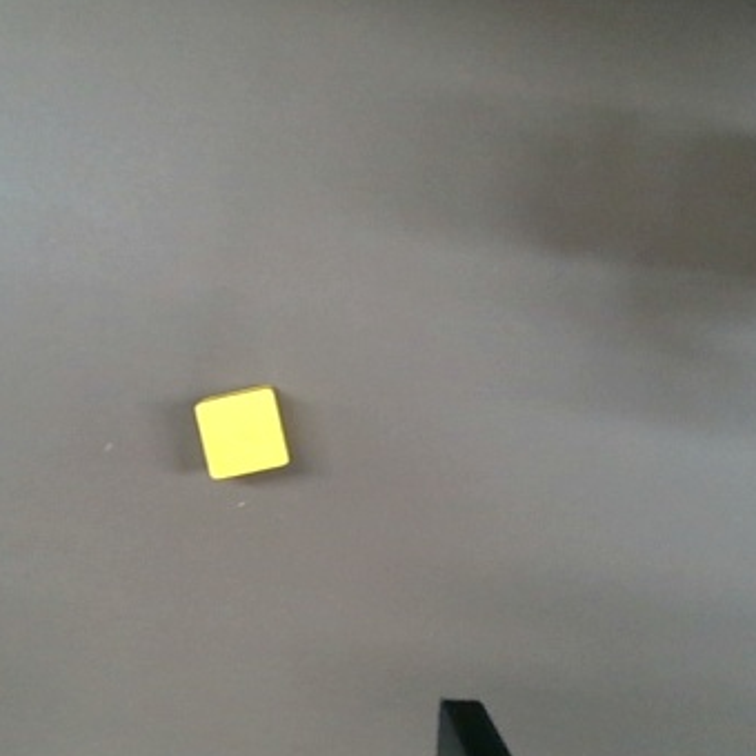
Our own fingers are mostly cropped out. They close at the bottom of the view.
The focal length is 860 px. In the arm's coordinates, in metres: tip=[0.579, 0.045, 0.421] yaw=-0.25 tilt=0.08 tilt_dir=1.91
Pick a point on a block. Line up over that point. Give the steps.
Block: pixel (241, 428)
Going straight down, the gripper lands at: (253, 470)
Offset right in the image ~ -0.008 m
Offset up in the image ~ 0.027 m
Image right, in the arm's axes = (cos(yaw), sin(yaw)) = (cos(-0.25), sin(-0.25)) = (0.969, -0.247)
Image up, in the arm's axes = (-sin(yaw), cos(yaw)) = (0.247, 0.969)
Move = offset right * image right + offset up * image up = -0.008 * (0.969, -0.247) + 0.027 * (0.247, 0.969) = (-0.001, 0.028) m
New position = tip + move = (0.579, 0.045) + (-0.001, 0.028) = (0.578, 0.073) m
Distance to move = sqrt((-0.001)**2 + 0.028**2) = 0.028 m
Lined up before moving (within 0.02 m)? 0.028 >= 0.02, so no
